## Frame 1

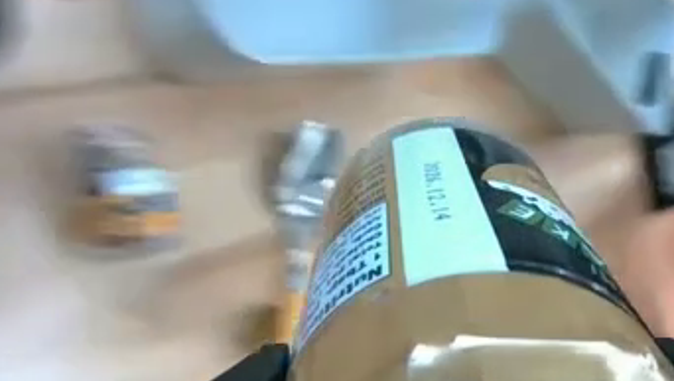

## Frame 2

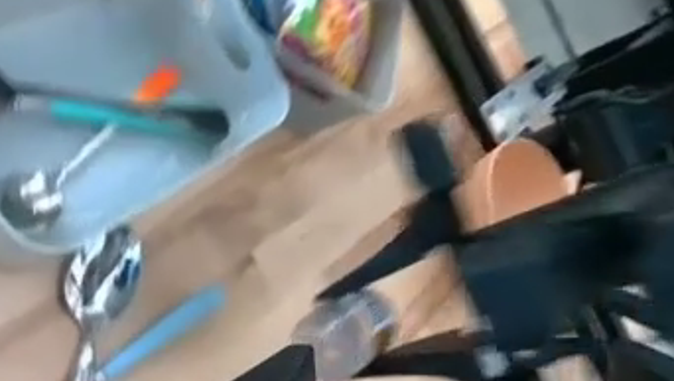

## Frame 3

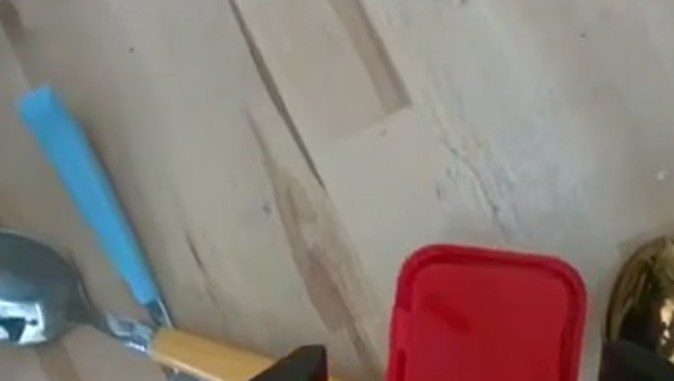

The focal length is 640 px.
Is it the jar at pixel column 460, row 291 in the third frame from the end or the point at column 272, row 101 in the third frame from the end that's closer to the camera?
The jar at pixel column 460, row 291 in the third frame from the end
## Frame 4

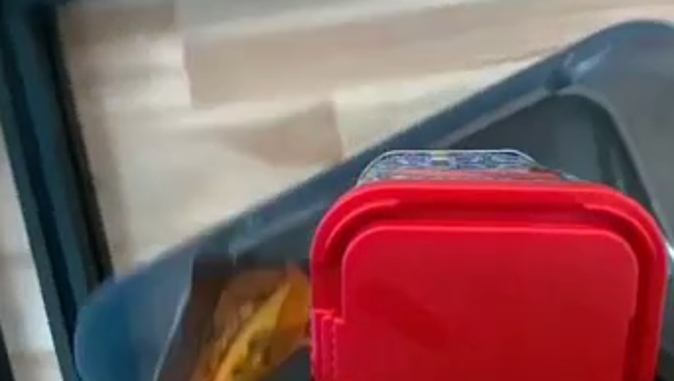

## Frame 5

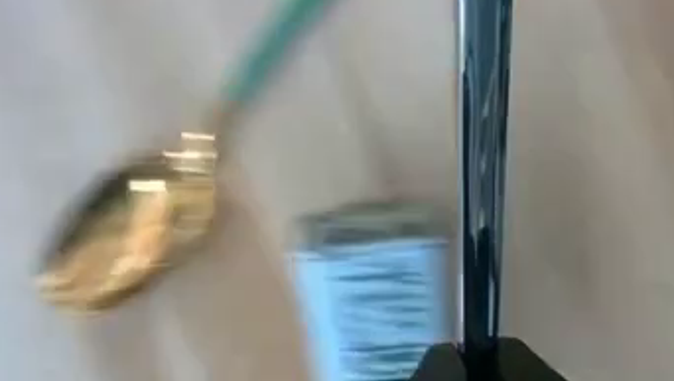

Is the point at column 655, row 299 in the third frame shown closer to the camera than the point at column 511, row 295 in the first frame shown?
No
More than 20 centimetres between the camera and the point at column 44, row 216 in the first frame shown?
Yes
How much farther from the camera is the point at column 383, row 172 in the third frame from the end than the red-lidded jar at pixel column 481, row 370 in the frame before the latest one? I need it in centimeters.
16.1 centimetres
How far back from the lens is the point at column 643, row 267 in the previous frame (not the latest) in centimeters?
7.7 centimetres
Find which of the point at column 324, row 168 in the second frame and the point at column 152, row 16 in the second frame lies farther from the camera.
The point at column 324, row 168 in the second frame
